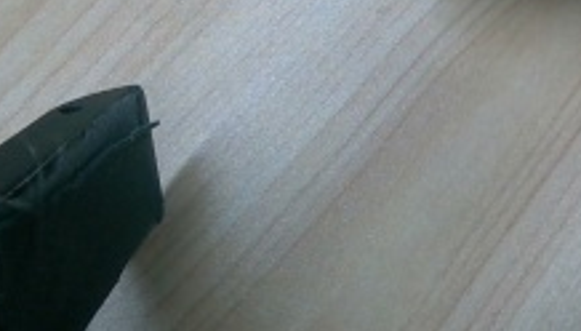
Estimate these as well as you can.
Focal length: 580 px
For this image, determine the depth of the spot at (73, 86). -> That's 0.112 m.
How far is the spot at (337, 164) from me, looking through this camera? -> I'd say 0.099 m.
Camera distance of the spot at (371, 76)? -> 0.103 m from the camera.
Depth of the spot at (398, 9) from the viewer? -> I'd estimate 0.106 m.
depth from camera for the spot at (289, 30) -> The depth is 0.108 m.
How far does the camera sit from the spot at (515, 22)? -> Close to 0.101 m.
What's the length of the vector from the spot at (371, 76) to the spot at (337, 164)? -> About 0.018 m, straight-line.
